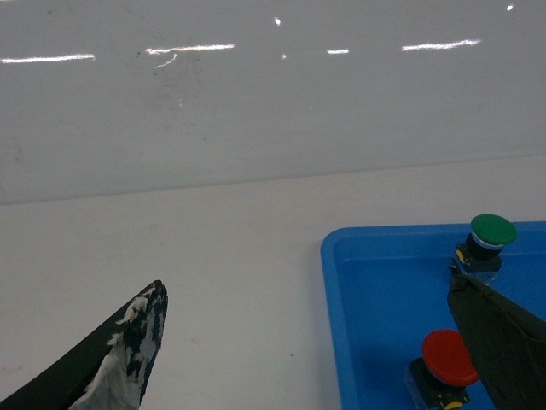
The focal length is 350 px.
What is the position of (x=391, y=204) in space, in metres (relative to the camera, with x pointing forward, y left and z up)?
(0.463, -0.147, 0.015)

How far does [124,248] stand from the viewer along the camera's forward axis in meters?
0.421

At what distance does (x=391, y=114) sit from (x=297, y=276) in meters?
0.292

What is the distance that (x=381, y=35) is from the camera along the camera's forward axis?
45.9 centimetres

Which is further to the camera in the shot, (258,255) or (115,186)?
(115,186)

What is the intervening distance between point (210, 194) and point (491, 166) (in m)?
0.425

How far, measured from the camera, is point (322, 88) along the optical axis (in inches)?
19.04

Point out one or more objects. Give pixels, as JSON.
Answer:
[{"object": "red switch", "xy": [445, 366]}]

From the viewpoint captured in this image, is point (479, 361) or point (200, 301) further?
point (200, 301)

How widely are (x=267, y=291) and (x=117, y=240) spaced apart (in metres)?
0.207

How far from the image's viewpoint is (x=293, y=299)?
355mm

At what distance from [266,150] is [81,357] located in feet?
1.525

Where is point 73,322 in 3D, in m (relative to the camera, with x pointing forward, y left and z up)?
(0.347, 0.209, -0.107)

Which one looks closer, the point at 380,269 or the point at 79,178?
the point at 380,269

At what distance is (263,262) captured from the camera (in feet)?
1.291

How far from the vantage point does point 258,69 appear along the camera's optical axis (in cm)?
46.5

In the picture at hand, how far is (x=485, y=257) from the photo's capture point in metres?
0.326

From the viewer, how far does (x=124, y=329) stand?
7.7 cm
